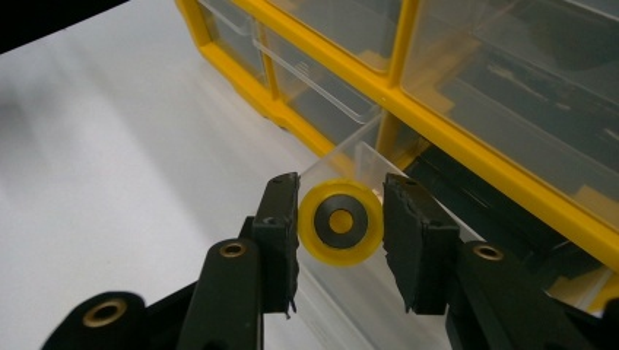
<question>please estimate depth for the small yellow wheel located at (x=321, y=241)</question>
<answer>3.5 in.</answer>
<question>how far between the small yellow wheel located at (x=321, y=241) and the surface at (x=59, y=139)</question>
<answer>13.8 in.</answer>
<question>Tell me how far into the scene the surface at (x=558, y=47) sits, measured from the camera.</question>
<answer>3.8 in.</answer>
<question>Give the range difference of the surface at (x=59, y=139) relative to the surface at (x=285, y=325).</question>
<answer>4.1 in.</answer>
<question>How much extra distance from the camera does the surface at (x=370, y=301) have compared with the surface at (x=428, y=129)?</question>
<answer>2.6 in.</answer>
